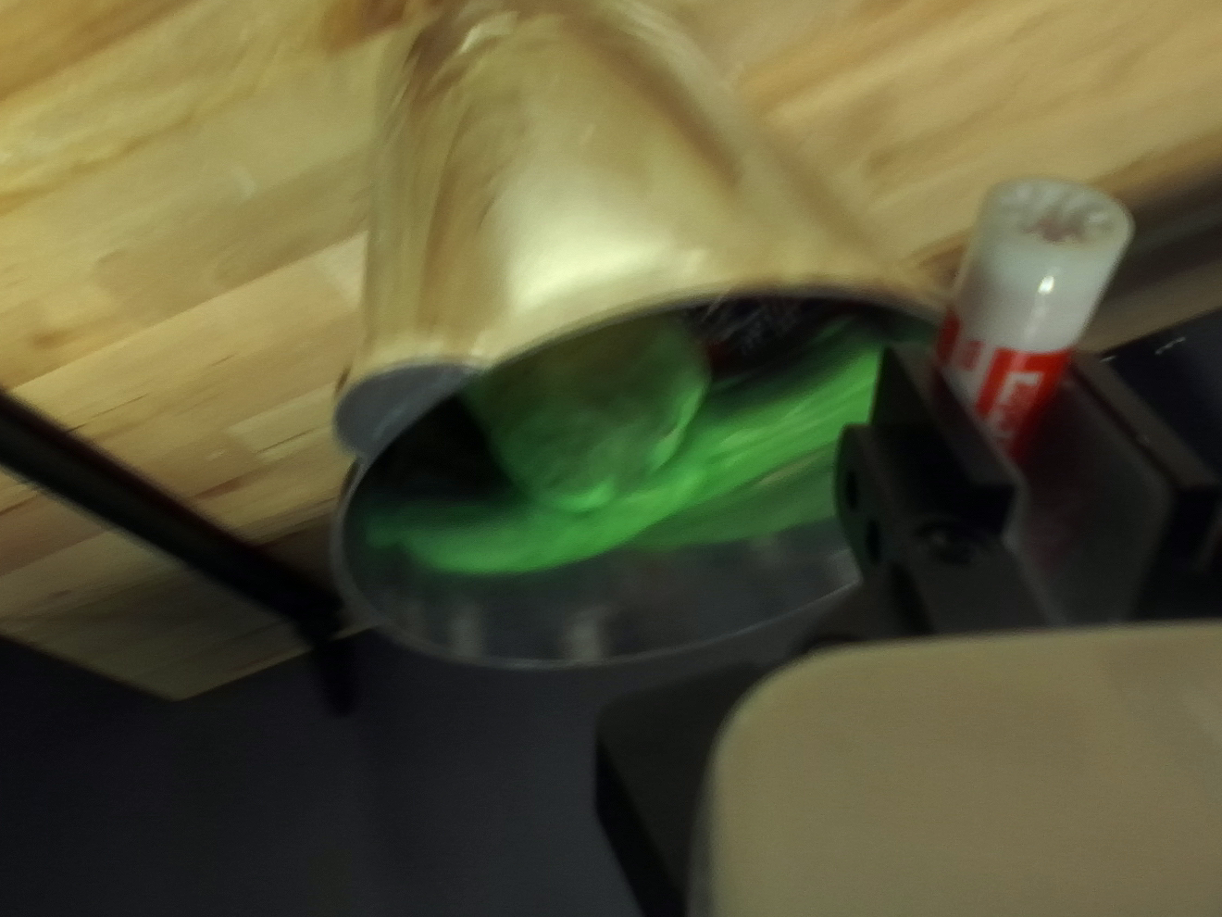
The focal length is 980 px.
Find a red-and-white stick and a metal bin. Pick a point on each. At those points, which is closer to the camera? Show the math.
Red-and-white stick: at (1053, 258), depth ≈ 12.1 cm
Metal bin: at (563, 170), depth ≈ 22.2 cm
Comparison: 12.1 < 22.2
Answer: red-and-white stick
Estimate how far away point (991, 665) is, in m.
0.076
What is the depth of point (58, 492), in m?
0.440
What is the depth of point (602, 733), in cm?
9.8
